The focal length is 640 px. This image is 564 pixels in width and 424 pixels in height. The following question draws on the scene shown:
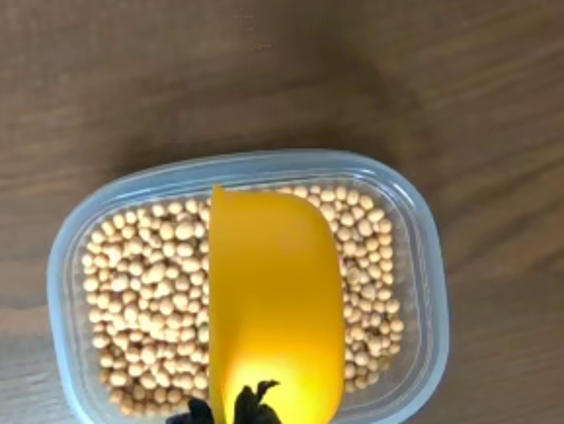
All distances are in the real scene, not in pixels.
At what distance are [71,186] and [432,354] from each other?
192mm

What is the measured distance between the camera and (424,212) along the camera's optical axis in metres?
0.264

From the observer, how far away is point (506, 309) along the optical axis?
13.64 inches

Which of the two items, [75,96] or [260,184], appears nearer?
[260,184]

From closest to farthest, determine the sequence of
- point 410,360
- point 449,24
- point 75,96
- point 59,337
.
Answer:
point 59,337
point 410,360
point 75,96
point 449,24

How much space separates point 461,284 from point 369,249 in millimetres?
84

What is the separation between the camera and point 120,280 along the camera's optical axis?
0.267m

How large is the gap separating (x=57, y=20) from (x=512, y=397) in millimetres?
309

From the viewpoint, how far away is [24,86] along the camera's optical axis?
1.033 feet

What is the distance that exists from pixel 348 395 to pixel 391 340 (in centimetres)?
3.0

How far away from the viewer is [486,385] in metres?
0.346

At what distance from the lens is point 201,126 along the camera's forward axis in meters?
0.326

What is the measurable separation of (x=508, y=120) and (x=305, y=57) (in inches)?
4.34

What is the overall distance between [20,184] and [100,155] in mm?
44

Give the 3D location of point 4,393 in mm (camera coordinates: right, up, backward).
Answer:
(-146, -96, -316)

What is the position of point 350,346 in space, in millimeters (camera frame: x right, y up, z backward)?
(29, -60, -284)

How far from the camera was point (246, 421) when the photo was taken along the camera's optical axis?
8.4cm

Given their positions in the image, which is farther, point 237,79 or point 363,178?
point 237,79

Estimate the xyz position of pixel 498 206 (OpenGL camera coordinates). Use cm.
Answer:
(11.1, 0.3, -34.5)

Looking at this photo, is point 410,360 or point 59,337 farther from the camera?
point 410,360

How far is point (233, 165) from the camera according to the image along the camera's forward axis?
25.8cm

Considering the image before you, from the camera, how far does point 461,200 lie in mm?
343

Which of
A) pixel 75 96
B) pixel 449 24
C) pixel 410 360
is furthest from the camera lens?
pixel 449 24
